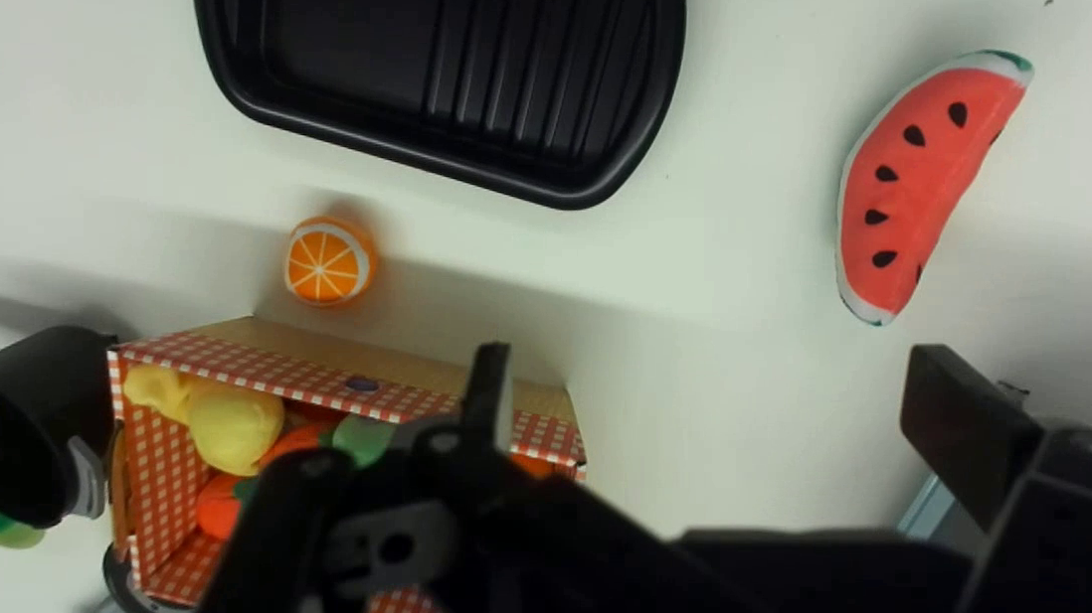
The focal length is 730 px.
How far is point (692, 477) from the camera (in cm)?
48.4
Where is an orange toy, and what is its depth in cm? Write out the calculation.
Pixel: (328, 271)
Edges: (315, 306), (343, 221)
Size in the image = sqrt((343 - 315)^2 + (306 - 221)^2) = 89 px
True size ≈ 5.2 cm
Depth = focal length * true size / size in the image = 730 * 5.2 / 89 = 42.7 cm
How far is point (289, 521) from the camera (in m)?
0.096
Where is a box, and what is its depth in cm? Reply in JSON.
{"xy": [302, 366], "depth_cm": 41.8}
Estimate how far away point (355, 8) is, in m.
0.402
